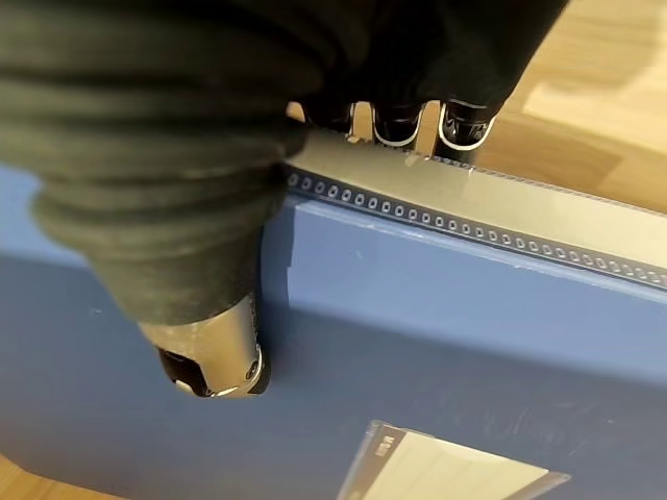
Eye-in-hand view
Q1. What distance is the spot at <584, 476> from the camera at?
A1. Around 15.0 cm

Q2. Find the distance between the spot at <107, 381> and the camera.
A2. Around 14.9 cm

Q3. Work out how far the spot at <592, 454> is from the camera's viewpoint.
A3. Around 13.8 cm

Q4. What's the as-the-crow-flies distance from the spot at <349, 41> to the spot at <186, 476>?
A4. Around 21.6 cm

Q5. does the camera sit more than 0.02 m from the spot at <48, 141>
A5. Yes

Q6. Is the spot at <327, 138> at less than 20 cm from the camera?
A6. Yes

